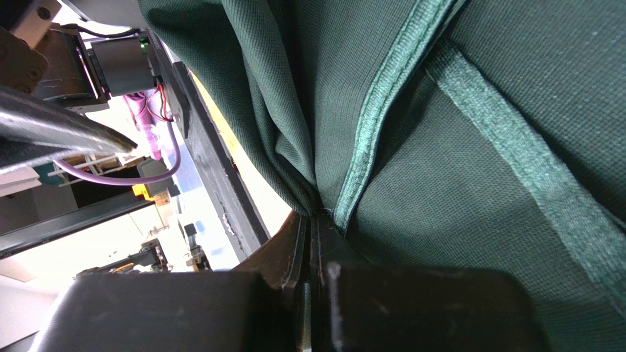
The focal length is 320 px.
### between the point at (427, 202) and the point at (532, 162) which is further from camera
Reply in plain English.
That would be the point at (427, 202).

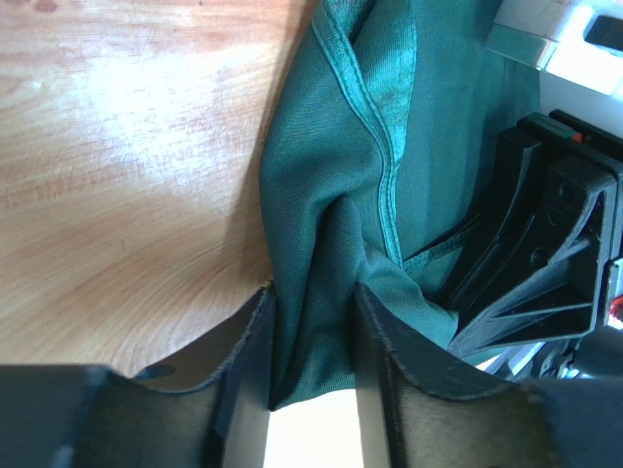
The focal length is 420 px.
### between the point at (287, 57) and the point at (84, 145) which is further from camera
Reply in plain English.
That would be the point at (287, 57).

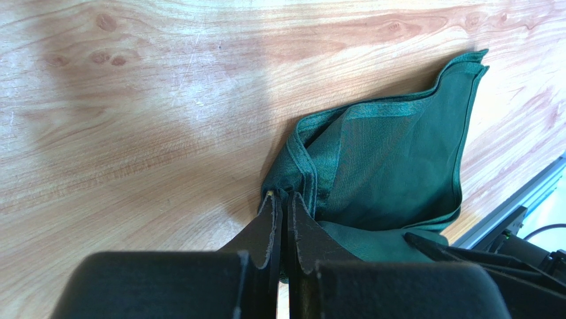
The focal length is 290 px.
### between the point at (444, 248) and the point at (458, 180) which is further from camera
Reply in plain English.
That would be the point at (458, 180).

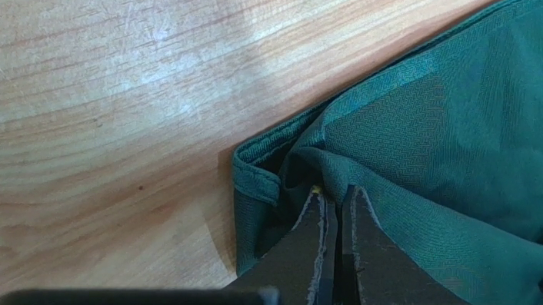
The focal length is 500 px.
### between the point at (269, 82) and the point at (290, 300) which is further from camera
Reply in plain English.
That would be the point at (269, 82).

